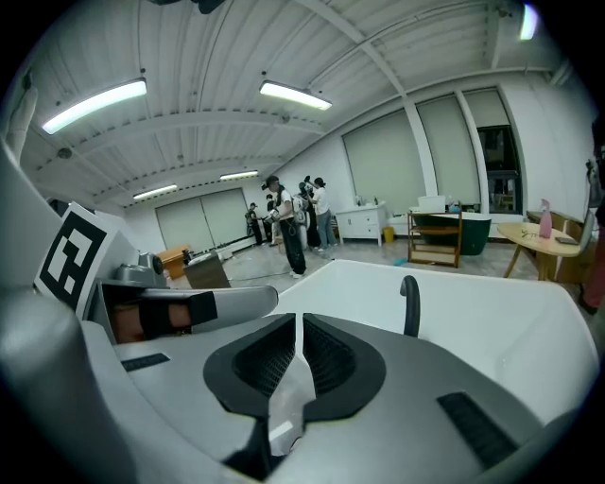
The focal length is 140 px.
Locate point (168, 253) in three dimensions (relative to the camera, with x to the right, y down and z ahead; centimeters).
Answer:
(-430.0, 34.8, 364.9)

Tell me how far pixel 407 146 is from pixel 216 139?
365.8 centimetres

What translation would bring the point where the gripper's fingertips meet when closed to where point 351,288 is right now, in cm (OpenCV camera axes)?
(36.4, 27.7, 86.9)

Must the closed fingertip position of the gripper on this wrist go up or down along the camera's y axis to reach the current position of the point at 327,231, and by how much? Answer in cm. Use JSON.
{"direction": "up", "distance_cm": 31.4}

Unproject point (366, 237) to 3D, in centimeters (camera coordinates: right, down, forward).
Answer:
(128.5, -10.6, 270.0)

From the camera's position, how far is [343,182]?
3221mm

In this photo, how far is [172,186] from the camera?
2.685 m

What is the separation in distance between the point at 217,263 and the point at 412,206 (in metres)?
3.388

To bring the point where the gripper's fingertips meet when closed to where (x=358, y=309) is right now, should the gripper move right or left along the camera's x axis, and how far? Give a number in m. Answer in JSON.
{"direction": "right", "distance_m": 0.416}

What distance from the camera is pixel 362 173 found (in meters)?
2.856

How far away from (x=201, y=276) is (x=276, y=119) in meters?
2.757

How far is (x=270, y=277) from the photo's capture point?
2509mm

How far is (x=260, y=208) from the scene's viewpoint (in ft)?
16.862

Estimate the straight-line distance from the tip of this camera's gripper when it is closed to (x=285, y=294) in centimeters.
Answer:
73.2

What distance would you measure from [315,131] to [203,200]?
3.967 metres

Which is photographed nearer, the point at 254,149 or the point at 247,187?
the point at 254,149

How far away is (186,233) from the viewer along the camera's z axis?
398.4cm

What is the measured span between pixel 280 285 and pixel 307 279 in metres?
1.377

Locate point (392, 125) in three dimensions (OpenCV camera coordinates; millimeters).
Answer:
(1742, -2255, 1997)

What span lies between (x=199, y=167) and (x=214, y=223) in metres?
2.045

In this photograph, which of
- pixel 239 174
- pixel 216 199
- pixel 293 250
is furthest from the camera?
pixel 216 199

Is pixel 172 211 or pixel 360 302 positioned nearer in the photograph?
pixel 360 302

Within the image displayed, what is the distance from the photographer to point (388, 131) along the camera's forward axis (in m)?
2.117

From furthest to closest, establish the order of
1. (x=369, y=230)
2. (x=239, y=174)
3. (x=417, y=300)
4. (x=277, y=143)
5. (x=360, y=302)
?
(x=239, y=174)
(x=277, y=143)
(x=369, y=230)
(x=360, y=302)
(x=417, y=300)

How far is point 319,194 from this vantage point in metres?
2.752

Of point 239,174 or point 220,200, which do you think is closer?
point 239,174

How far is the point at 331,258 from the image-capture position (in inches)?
102.30
